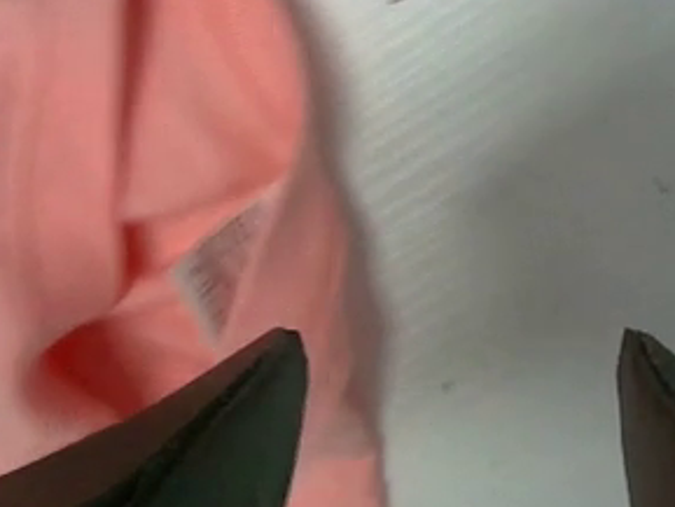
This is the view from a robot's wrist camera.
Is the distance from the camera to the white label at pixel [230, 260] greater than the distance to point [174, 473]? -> Yes
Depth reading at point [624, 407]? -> 0.139 metres
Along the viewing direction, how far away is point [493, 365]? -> 0.232 metres
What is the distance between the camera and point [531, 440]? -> 0.240 metres
